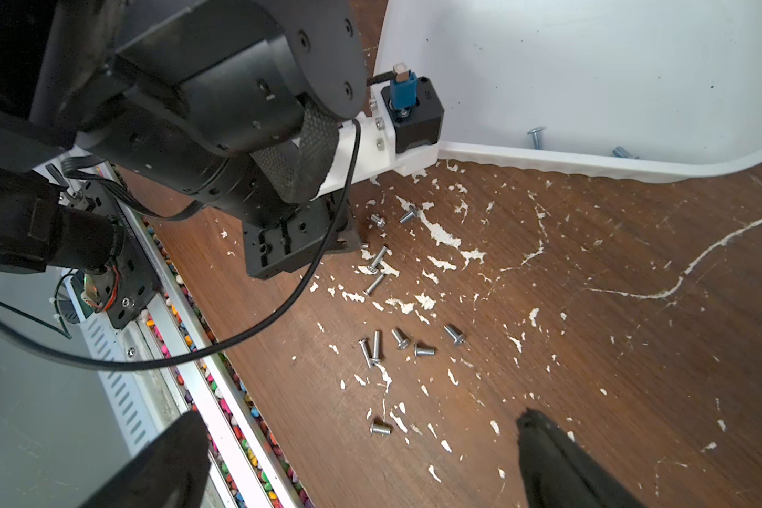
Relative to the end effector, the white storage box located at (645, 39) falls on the right.
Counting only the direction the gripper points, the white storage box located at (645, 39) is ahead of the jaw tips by 23.8 centimeters.
